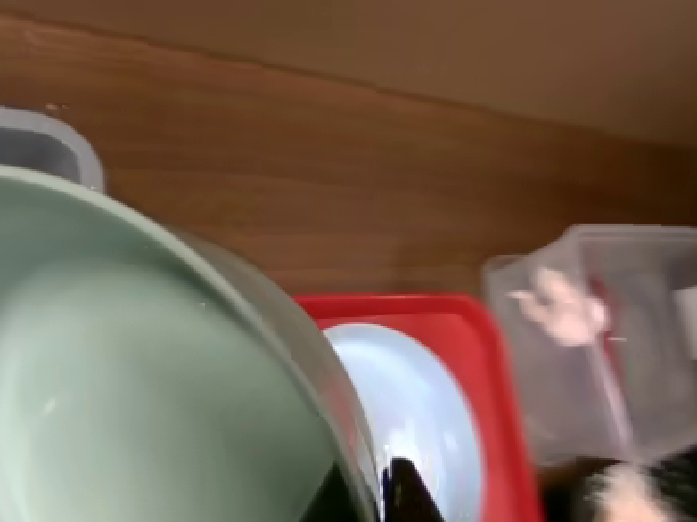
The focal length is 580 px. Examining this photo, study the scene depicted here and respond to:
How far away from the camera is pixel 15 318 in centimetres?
12.5

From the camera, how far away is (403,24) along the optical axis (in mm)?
441

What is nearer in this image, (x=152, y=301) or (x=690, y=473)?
(x=152, y=301)

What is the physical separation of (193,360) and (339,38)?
1.215 feet

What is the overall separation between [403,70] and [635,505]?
0.455 metres

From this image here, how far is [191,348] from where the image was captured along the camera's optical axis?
4.91 inches

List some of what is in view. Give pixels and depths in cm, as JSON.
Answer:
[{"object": "pale green round bowl", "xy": [56, 405], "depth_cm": 12.6}]

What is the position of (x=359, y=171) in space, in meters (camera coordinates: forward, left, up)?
(0.475, -0.009, 0.072)

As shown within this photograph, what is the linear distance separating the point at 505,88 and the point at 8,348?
531 millimetres

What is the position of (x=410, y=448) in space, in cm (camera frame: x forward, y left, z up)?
(40.7, -4.5, -13.4)

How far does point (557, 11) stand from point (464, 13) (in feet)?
0.272

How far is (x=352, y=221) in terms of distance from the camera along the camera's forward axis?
45.5 centimetres

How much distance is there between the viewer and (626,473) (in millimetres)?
531

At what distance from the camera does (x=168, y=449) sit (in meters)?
0.126

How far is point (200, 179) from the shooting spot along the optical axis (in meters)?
0.397

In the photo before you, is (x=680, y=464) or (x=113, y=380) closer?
(x=113, y=380)

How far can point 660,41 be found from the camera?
1.760 ft

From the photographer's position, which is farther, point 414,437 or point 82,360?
point 414,437
